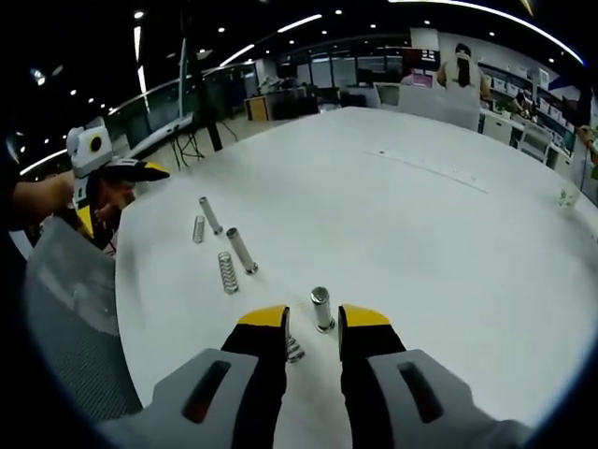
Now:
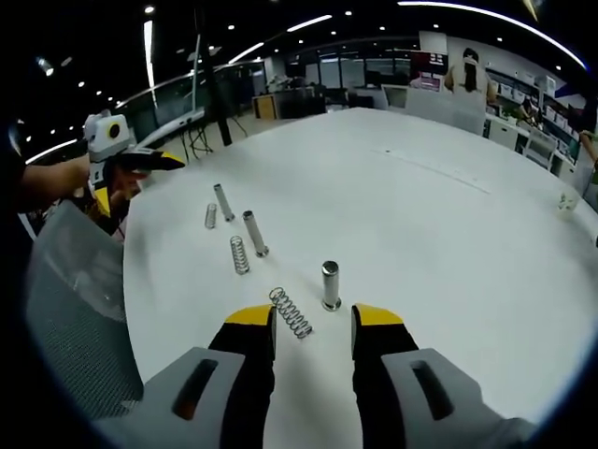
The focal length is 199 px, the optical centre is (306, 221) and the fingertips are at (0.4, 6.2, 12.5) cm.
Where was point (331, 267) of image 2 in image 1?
[320, 295]
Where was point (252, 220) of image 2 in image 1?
[238, 238]
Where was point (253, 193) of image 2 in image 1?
[243, 202]
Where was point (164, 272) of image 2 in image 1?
[154, 290]
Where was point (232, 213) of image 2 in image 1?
[220, 226]
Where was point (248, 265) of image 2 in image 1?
[237, 283]
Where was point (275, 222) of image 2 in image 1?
[264, 234]
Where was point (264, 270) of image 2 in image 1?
[254, 289]
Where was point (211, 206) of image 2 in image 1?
[199, 218]
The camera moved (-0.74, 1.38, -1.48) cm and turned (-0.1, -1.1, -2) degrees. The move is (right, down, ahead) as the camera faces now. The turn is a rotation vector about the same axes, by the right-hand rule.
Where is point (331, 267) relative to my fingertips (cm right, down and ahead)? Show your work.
Match in image 1: (320, 295)
Lens distortion: too large to triangulate
Estimated depth ≈ 13.1 cm
Right of the camera = (x - centre x) · depth / focal length = (331 - 306) · 13.1 / 199 = 1.6 cm
Down from the camera = (y - centre y) · depth / focal length = (267 - 221) · 13.1 / 199 = 3.0 cm
From the fingertips = (right, down, depth) - fingertips = (1.6, 3.0, 13.1) - (0.4, 6.2, 12.5) = (1.2, -3.2, 0.6) cm
Is that point where the fingertips would close? no
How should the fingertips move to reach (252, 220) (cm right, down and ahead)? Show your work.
Match in image 1: (238, 238)
Lens distortion: too large to triangulate
Estimated depth ≈ 19.2 cm
Right of the camera ≈ -5.4 cm
Down from the camera ≈ -0.1 cm
From the fingertips = (right, down, depth) - fingertips = (-5.4, -0.1, 19.2) - (0.4, 6.2, 12.5) = (-5.8, -6.3, 6.7) cm
Is that point where the fingertips would close? no
